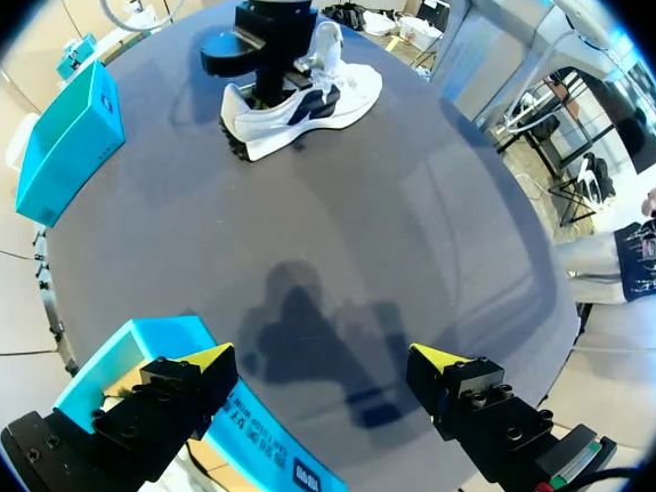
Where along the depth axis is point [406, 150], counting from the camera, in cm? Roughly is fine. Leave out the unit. 38
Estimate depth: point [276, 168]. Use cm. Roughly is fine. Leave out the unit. 35
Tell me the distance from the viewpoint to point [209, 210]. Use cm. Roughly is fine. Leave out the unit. 33
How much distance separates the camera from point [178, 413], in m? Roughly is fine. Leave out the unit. 0.05
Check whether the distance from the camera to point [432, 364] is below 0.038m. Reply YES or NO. NO
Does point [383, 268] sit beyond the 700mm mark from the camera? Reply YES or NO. NO
